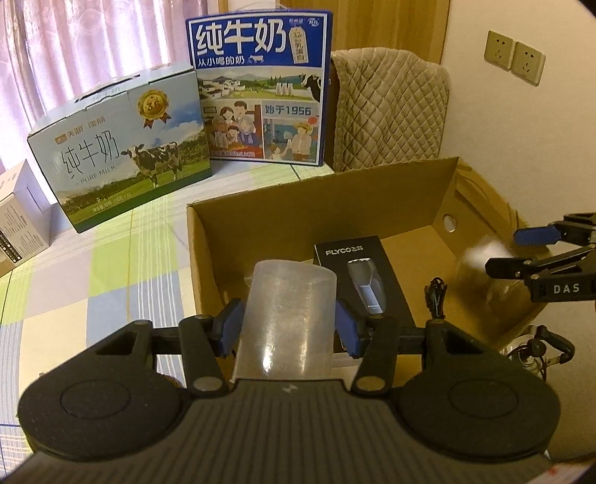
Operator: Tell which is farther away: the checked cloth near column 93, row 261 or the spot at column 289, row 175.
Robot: spot at column 289, row 175
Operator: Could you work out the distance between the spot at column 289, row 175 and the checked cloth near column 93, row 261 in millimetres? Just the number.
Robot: 357
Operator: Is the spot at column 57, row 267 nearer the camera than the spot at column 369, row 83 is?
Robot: Yes.
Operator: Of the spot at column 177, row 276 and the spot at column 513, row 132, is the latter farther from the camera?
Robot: Yes.
